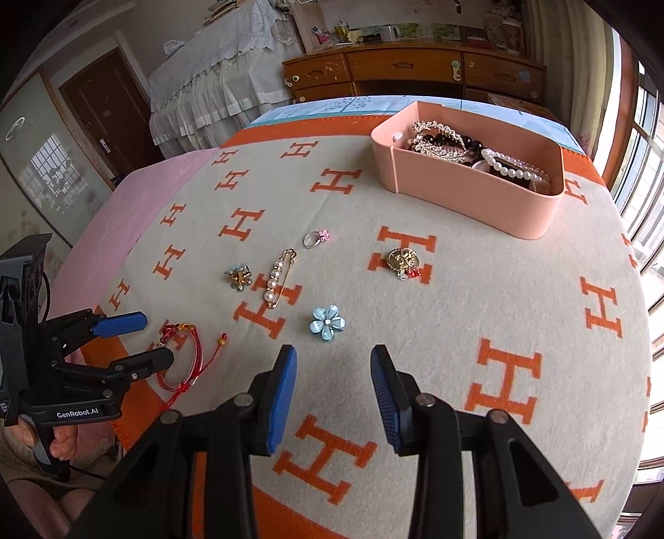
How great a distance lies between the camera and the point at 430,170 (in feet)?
0.571

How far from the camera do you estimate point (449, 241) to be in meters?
0.176

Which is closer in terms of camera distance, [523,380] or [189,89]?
[523,380]

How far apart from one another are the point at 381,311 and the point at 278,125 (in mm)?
427

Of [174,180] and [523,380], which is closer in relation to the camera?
[523,380]

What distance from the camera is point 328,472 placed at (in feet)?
0.377

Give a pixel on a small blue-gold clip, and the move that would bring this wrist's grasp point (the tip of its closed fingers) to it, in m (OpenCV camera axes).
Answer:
(239, 277), offset (-0.080, -0.044, 0.074)

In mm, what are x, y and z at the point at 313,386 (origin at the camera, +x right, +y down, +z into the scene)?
(-12, 61, 146)

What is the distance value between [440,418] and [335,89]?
130.2 cm

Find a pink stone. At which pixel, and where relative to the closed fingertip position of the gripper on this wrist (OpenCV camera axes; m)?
[316,239], offset (-0.015, -0.076, 0.081)

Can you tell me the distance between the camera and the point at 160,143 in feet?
5.292

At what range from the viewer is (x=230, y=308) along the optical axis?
0.195 metres

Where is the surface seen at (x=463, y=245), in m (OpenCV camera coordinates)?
(0.098, -0.030, 0.171)

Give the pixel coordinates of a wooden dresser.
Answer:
(411,71)

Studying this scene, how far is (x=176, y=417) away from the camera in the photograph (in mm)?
63

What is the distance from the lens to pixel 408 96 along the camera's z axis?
1.216ft

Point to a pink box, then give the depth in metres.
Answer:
[477,195], 0.160 metres

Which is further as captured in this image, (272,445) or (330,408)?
(330,408)

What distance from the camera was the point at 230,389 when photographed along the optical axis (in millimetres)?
157

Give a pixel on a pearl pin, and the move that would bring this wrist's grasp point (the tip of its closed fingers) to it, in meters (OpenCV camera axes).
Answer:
[276,282], offset (-0.045, -0.039, 0.063)

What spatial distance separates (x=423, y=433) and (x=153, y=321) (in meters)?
0.262

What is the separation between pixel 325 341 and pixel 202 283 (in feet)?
0.459

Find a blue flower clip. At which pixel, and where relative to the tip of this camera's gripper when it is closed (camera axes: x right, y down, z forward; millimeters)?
(327, 322), offset (-5, -14, 23)
